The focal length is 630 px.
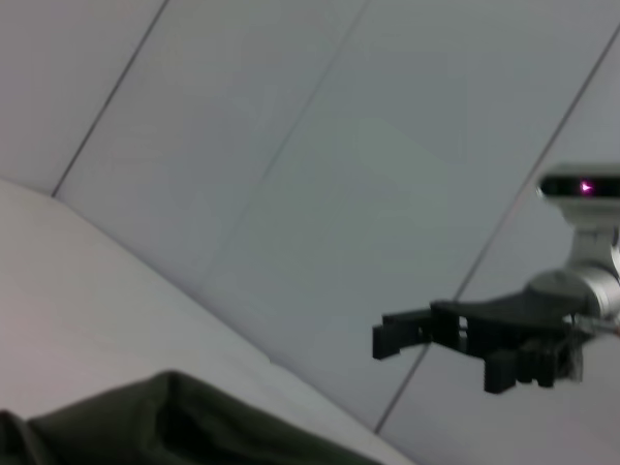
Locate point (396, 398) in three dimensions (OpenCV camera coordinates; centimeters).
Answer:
(12.3, 23.6, 89.6)

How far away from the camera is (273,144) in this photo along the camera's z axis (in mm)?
1087

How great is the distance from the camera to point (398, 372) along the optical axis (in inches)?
35.58

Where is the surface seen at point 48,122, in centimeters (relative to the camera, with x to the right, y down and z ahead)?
(-47.6, -20.0, 115.5)

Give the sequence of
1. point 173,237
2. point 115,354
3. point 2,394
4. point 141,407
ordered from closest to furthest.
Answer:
point 141,407, point 2,394, point 115,354, point 173,237

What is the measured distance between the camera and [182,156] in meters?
1.156

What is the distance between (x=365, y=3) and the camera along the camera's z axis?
1081 millimetres

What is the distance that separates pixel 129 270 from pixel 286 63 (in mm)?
448

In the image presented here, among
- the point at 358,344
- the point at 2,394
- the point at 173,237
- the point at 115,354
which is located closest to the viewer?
the point at 2,394

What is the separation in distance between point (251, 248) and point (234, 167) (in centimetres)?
15.5

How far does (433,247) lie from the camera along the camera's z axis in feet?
3.032

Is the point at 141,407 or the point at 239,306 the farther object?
the point at 239,306

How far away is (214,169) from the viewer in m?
1.124

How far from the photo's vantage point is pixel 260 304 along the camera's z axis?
102.4cm

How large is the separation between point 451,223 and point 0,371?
63.9cm

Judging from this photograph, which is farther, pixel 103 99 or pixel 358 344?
pixel 103 99

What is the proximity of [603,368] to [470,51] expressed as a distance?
501 millimetres

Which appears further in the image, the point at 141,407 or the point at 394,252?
the point at 394,252

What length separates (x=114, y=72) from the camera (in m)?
1.224

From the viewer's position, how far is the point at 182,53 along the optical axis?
1.205 m

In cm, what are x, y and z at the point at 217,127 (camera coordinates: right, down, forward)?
(-16.7, -19.0, 114.1)

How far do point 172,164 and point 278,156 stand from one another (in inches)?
8.51

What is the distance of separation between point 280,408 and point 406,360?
231 mm
